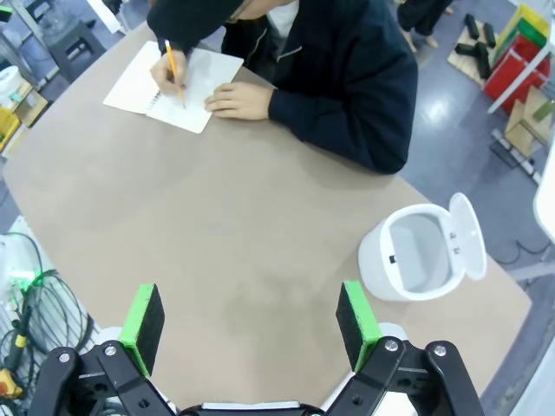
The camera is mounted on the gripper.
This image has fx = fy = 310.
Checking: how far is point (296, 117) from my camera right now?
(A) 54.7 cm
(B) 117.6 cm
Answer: A
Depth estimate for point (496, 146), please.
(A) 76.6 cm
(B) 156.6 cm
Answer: B
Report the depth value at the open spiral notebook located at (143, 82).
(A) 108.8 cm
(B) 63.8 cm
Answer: B
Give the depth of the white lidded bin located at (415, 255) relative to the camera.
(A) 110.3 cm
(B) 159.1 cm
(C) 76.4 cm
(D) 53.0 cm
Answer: D
